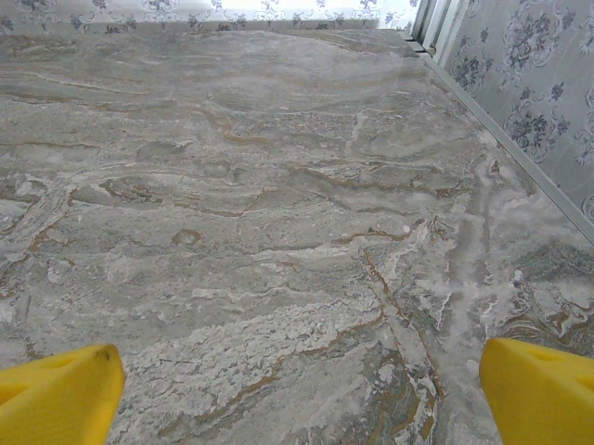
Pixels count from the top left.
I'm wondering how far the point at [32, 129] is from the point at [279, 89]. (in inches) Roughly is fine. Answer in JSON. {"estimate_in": 7}
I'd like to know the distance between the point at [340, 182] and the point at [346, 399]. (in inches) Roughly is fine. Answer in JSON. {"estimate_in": 5}
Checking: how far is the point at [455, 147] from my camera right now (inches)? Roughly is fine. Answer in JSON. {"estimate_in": 10}
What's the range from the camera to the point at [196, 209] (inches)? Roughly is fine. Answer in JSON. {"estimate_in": 8}
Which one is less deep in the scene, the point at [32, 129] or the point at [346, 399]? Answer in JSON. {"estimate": "point at [346, 399]"}
